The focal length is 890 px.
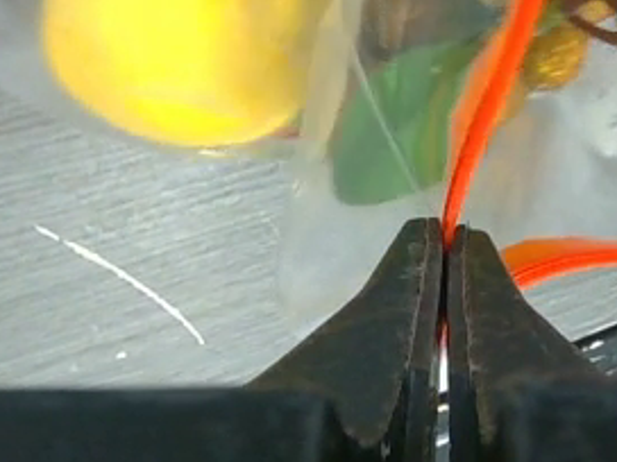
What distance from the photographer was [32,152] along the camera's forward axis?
1.094 feet

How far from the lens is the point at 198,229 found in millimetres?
361

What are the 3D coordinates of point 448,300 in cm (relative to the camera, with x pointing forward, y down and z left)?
(11.2, 0.9, -1.8)

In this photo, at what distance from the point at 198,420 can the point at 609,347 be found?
1.447ft

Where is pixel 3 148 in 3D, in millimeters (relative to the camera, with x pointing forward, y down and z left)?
(330, -30, 105)

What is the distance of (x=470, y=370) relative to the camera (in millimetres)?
85

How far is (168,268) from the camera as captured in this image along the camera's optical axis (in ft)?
1.187

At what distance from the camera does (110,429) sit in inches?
1.43

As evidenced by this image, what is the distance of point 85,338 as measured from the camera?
360 millimetres

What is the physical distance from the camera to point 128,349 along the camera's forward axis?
1.204ft

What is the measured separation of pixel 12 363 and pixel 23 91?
0.102 meters

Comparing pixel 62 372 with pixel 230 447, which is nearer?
pixel 230 447

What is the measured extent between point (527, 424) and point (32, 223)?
0.324 meters

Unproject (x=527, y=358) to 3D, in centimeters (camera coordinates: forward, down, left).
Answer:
(8.8, 1.3, -2.2)

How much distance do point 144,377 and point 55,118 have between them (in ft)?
0.355

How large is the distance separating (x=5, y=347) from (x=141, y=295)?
0.050 metres

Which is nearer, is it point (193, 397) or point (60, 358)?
point (193, 397)

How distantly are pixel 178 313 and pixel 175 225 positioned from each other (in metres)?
0.036

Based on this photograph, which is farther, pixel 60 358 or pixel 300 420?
pixel 60 358

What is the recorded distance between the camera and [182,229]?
0.359 metres

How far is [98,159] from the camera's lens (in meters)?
0.341
